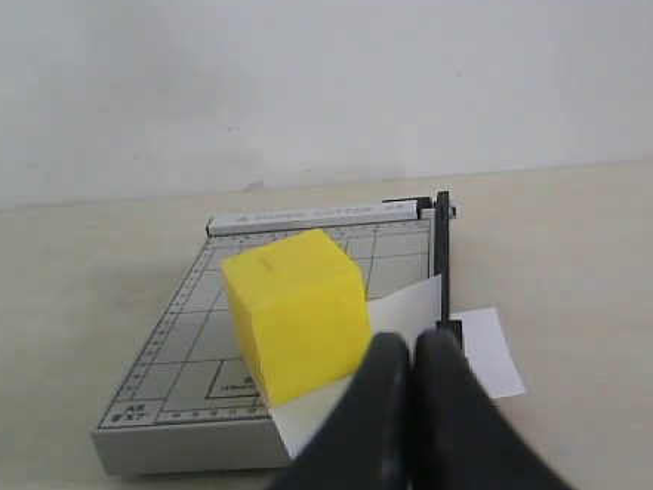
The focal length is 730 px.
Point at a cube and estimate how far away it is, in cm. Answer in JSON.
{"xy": [293, 289], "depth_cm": 37.1}
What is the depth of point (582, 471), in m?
0.371
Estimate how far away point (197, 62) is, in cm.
68.0
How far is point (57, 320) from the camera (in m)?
0.558
